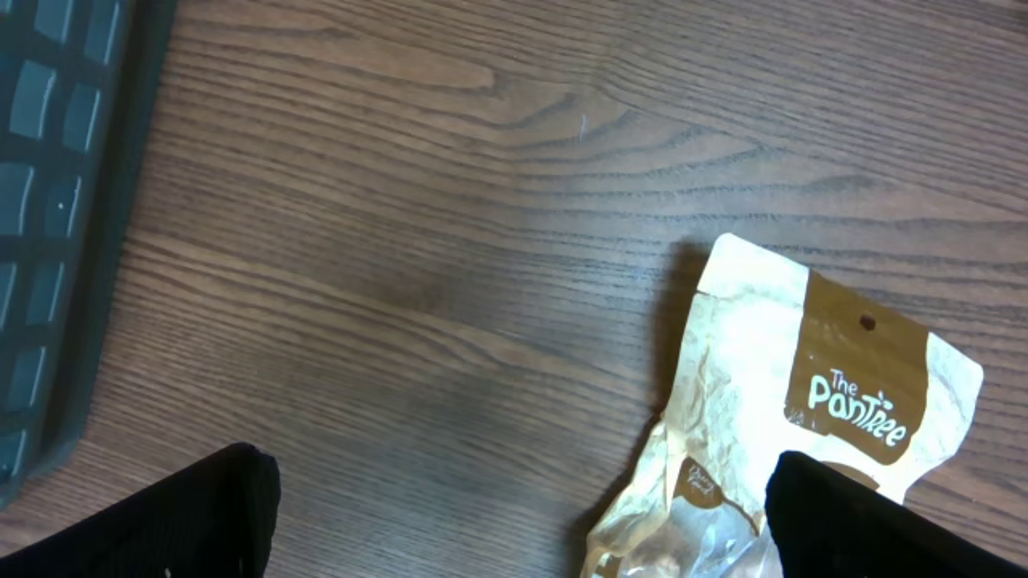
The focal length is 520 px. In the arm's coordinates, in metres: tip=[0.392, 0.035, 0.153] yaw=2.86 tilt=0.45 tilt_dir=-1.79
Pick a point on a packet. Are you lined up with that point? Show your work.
Packet: pixel (815, 376)
Going straight down, the gripper lands at: (524, 358)
Gap right in the picture ≈ 0.116 m
Gap up in the picture ≈ 0.000 m
Picture right, in the arm's axes = (cos(yaw), sin(yaw)) = (cos(2.86), sin(2.86)) = (-0.961, 0.278)
Picture up, in the arm's axes = (-sin(yaw), cos(yaw)) = (-0.278, -0.961)
Move = gap right * picture right + gap up * picture up = 0.116 * (-0.961, 0.278) + 0.000 * (-0.278, -0.961) = (-0.111, 0.032) m
New position = tip + move = (0.392, 0.035) + (-0.111, 0.032) = (0.281, 0.067) m
Length of the move = sqrt((-0.111)^2 + 0.032^2) = 0.116 m
Lined up (within 0.02 m)? 0.116 >= 0.02, so no
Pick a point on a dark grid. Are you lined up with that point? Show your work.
Dark grid: pixel (40, 249)
Going straight down, the gripper lands at: (524, 358)
Gap right in the picture ≈ -0.189 m
Gap up in the picture ≈ 0.047 m
Picture right, in the arm's axes = (cos(yaw), sin(yaw)) = (cos(2.86), sin(2.86)) = (-0.961, 0.278)
Picture up, in the arm's axes = (-sin(yaw), cos(yaw)) = (-0.278, -0.961)
Move = gap right * picture right + gap up * picture up = -0.189 * (-0.961, 0.278) + 0.047 * (-0.278, -0.961) = (0.169, -0.098) m
New position = tip + move = (0.392, 0.035) + (0.169, -0.098) = (0.561, -0.063) m
Length of the move = sqrt(0.169^2 + (-0.098)^2) = 0.195 m
Lined up (within 0.02 m)? 0.195 >= 0.02, so no
